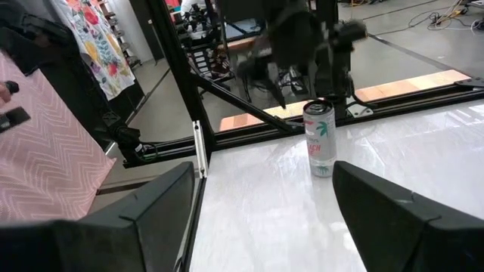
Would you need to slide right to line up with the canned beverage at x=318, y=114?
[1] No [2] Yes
[2]
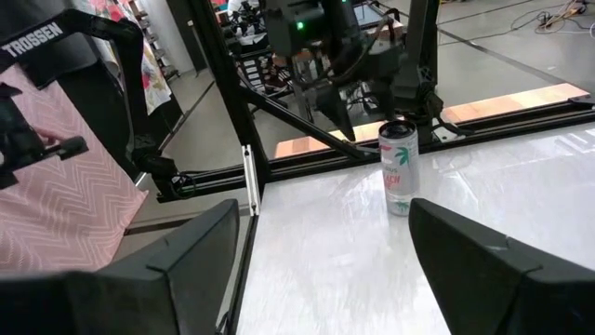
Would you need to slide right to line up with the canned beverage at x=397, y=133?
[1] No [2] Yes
[2]
